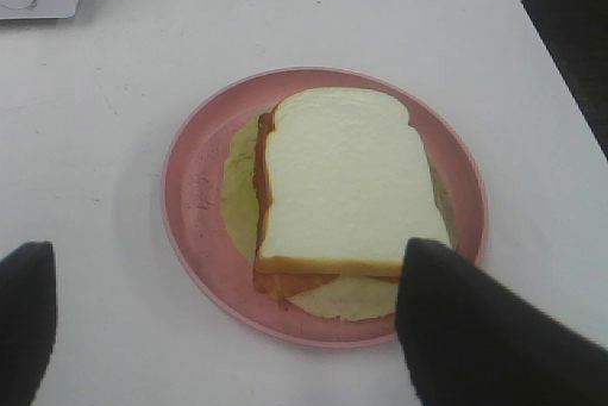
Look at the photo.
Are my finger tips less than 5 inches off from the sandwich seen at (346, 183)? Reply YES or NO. NO.
